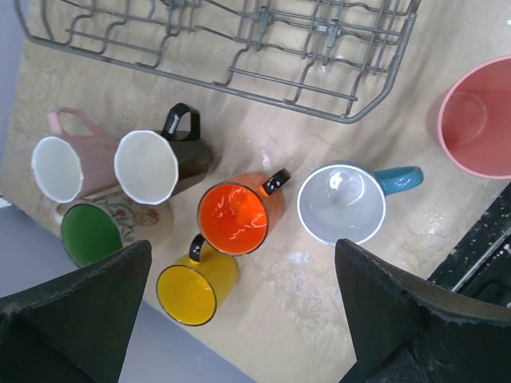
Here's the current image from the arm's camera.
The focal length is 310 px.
In order to be centred horizontally, the pink tumbler would have to be shifted to the left.
Sliding the yellow mug @ (x=194, y=286) over to the orange mug @ (x=242, y=207) would move it in the image in this vertical direction: up.
Best lateral move for the gripper to clear the yellow mug @ (x=194, y=286): right.
The pink tumbler is placed, relative to the orange mug @ (x=242, y=207), to the right in this shot.
Along the image's vertical axis, the orange mug @ (x=242, y=207) is displaced from the pink tumbler in this direction: down.
